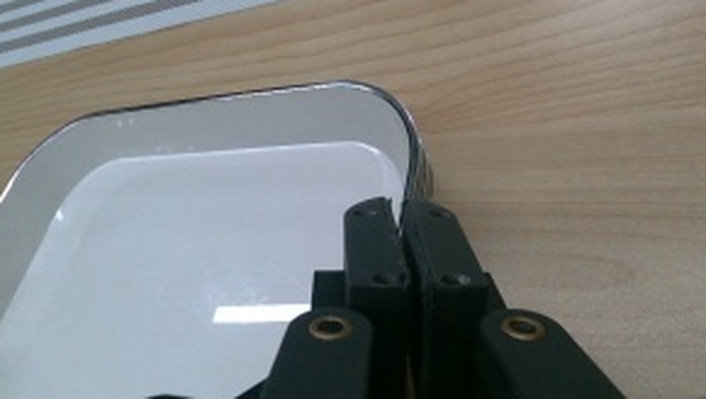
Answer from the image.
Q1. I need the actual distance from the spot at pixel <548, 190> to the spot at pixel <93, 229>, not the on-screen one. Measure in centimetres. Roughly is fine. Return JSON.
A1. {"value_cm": 16}

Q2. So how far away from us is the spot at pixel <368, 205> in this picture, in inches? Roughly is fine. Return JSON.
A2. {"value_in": 4}

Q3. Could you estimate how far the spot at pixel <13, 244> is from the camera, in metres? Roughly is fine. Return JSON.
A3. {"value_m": 0.19}

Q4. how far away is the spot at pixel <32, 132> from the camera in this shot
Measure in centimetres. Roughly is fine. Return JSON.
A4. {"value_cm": 26}

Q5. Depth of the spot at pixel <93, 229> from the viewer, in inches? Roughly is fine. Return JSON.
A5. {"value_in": 8}

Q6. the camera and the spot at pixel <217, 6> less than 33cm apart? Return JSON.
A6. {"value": true}

